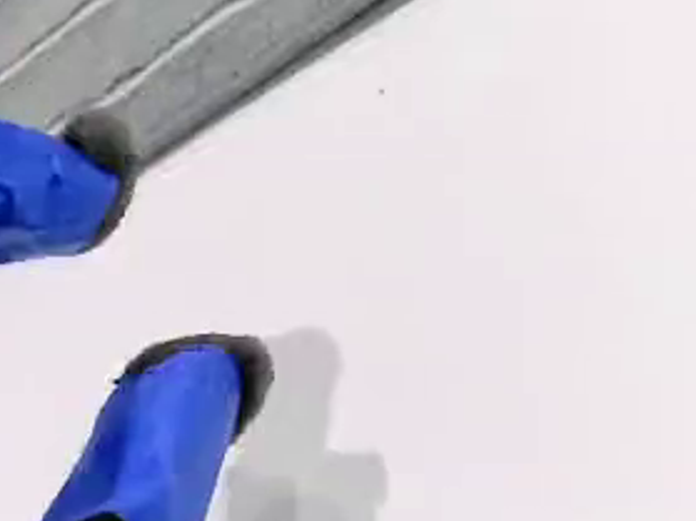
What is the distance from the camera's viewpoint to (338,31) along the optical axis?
184 millimetres

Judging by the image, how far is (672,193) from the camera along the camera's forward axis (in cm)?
13.7

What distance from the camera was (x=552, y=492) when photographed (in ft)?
0.445

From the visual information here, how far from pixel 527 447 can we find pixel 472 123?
46 mm

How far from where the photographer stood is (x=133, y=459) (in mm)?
113

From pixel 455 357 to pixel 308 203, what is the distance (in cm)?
3.9

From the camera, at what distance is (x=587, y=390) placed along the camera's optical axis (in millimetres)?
136

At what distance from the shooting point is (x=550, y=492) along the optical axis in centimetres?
13.6

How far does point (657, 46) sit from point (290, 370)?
2.69 inches

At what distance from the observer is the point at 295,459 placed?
0.161 m

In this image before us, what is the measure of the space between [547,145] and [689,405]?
0.039 meters

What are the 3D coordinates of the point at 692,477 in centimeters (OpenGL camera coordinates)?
(3.8, -2.4, -12.7)

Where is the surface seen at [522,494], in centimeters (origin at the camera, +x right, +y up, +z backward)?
(2.1, -2.8, -13.8)

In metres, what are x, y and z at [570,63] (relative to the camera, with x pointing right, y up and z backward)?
(0.030, 0.026, -0.151)

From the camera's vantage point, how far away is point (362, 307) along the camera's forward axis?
0.160m

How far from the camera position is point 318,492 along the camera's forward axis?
0.516 feet

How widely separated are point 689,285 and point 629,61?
3.1cm
